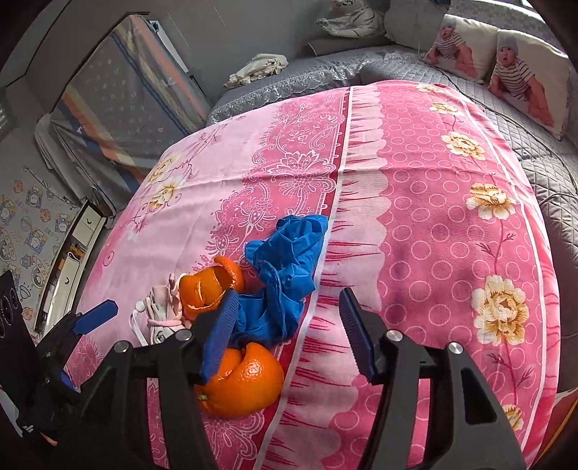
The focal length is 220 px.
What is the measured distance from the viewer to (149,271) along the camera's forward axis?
244mm

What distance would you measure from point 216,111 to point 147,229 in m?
1.13

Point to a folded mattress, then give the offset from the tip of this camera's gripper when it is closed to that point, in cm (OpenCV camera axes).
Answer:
(123,109), offset (-143.5, -112.7, 115.4)

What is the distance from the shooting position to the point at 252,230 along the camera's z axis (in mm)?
213

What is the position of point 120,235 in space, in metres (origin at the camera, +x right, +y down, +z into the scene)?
(-0.336, 0.000, 0.349)

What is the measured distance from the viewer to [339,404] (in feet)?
0.33

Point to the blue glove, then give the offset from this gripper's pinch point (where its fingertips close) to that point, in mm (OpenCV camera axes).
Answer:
[285,275], offset (-3, -12, 3)

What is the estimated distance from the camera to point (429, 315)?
10.9 cm

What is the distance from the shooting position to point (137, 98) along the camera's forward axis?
1.25 m

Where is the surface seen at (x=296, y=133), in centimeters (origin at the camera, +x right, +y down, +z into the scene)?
(1.1, -14.1, 28.7)

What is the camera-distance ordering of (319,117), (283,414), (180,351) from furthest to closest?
1. (319,117)
2. (283,414)
3. (180,351)

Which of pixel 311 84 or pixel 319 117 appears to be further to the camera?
pixel 311 84

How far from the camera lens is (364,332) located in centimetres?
7.9

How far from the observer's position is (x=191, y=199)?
291mm

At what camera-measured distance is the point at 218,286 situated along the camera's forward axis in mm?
162

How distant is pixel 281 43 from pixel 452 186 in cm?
215.4

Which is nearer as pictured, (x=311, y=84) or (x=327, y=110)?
(x=327, y=110)

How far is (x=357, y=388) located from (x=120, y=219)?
54.3 cm

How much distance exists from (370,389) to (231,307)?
9.2 centimetres
